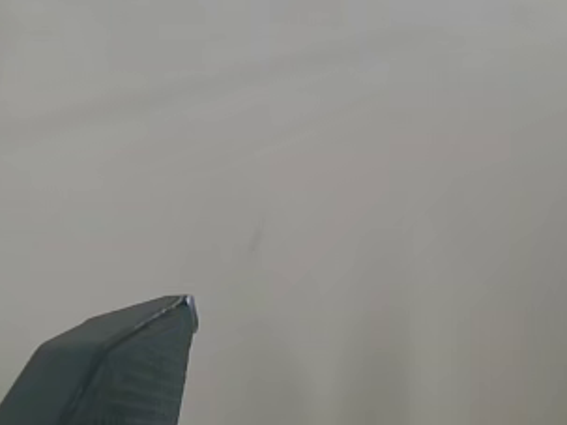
Query: If you measured from the camera, would the surface at [330, 395] or the surface at [131, 397] be closer?
Result: The surface at [131, 397].
Query: At what distance from the camera does the surface at [442, 382] appear?
Result: ~0.194 m.
Query: Has the surface at [88, 328] got more than 0.2 m of space between it and the camera?
Result: No.
Query: What's the range from the camera to the surface at [40, 388]?
Result: ~0.072 m.
Query: Depth estimate for the surface at [150, 352], please.
Result: ~0.086 m.
